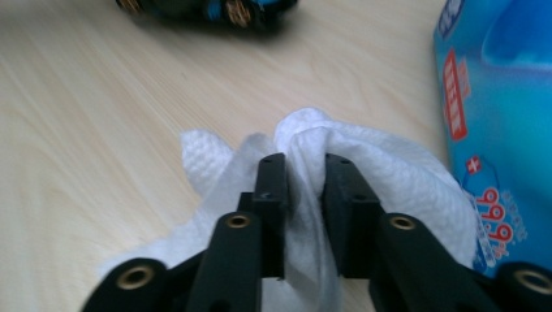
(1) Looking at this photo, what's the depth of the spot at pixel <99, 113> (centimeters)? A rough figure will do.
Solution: 18 cm
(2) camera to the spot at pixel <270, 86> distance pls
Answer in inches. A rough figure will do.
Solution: 7 in
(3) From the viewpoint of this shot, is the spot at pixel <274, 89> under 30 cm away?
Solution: yes
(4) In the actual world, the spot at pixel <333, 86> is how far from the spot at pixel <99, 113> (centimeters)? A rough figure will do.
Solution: 15 cm
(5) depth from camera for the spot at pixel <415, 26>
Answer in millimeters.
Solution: 218 mm
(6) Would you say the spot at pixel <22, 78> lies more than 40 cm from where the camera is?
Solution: no
